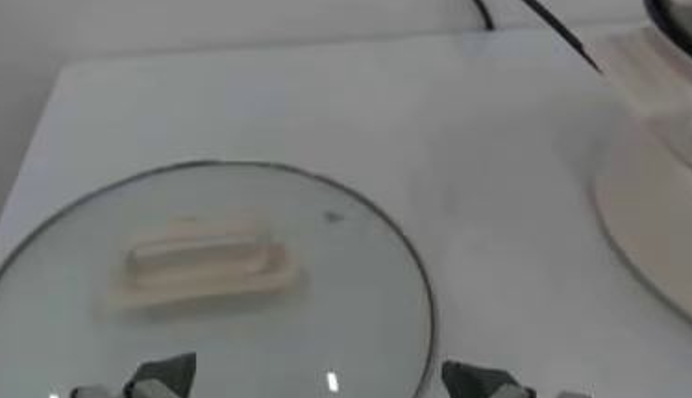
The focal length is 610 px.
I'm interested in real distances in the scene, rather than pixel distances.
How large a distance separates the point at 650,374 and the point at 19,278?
38.2cm

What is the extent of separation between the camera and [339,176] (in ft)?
1.558

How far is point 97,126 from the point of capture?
0.512 metres

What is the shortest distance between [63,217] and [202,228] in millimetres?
146

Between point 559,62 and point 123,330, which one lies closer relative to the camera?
point 123,330

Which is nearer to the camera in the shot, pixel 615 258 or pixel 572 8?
pixel 615 258

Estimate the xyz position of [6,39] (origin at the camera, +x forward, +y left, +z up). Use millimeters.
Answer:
(572, 334, 157)

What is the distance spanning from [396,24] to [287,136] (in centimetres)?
22.0

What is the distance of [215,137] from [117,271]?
0.198 meters

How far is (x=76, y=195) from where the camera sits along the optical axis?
1.445 feet

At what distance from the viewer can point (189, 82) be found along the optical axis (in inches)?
22.61

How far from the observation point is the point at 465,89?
0.584 metres

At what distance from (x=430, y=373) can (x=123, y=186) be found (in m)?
0.259

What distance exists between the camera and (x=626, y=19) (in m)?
0.713

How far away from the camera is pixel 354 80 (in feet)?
1.933

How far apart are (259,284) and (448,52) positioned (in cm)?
38.8

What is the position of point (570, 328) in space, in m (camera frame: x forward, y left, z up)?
(0.375, -0.133, -0.078)

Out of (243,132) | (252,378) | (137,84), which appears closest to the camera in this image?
(252,378)

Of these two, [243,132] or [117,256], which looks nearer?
[117,256]

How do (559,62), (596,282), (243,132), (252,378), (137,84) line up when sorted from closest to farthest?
1. (252,378)
2. (596,282)
3. (243,132)
4. (137,84)
5. (559,62)

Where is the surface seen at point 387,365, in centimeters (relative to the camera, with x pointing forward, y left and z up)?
(33.9, -2.2, -9.3)

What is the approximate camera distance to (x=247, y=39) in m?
0.630

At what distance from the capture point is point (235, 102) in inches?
21.59
